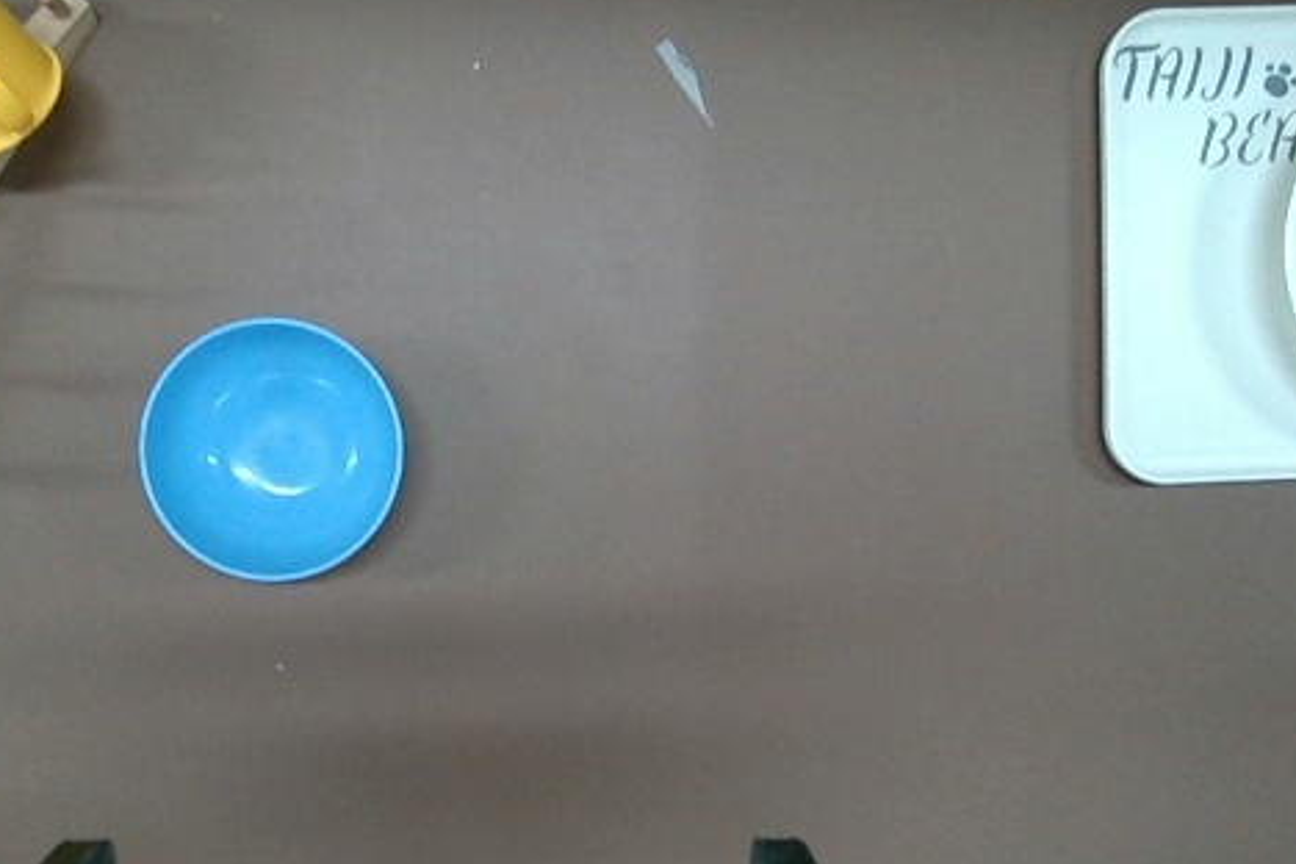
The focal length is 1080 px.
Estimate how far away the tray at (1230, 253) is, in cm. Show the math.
Actual size ≈ 26.6 cm
Opposite edges: (1240, 9), (1240, 480)
Apparent size = 480 − 9 = 471 px
Depth = focal length × actual size ÷ apparent size = 1080 × 26.6 ÷ 471 = 61.0 cm
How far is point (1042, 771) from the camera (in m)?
0.61
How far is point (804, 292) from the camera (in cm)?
60.0
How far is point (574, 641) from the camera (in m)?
0.60
